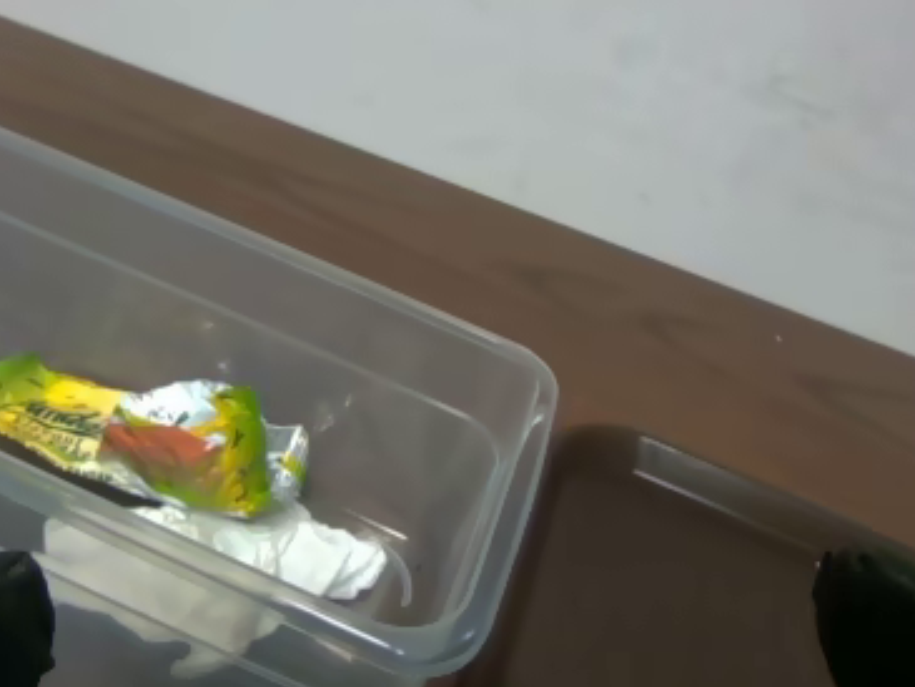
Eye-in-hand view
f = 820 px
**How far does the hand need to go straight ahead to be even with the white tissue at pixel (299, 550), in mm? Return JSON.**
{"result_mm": 141}

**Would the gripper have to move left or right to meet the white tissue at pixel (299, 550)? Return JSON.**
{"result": "left"}

